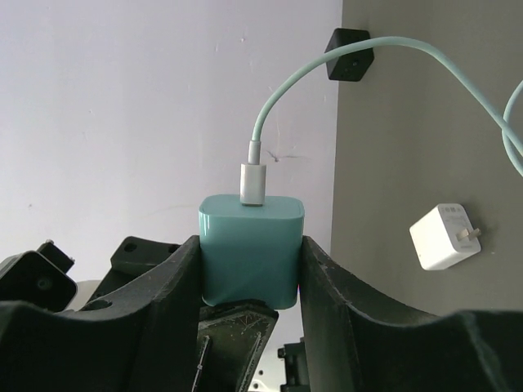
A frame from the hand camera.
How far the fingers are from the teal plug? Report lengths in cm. 2.5
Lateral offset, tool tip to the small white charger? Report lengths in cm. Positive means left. -18.6
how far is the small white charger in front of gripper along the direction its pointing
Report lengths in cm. 9.4
